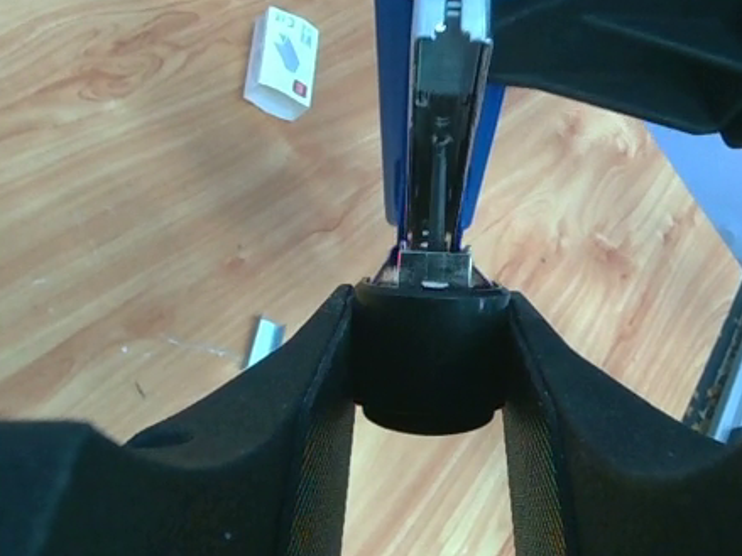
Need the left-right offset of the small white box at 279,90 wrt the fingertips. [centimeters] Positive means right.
-8.0
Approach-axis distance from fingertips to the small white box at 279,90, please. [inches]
7.8
